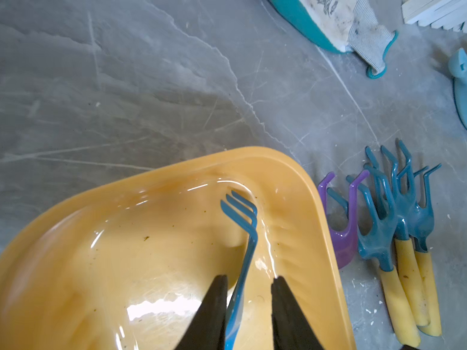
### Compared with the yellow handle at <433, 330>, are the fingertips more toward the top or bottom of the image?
Top

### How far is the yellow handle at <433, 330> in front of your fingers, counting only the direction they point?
8.5 centimeters

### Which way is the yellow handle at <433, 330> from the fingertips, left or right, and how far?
Right: 24.6 centimeters

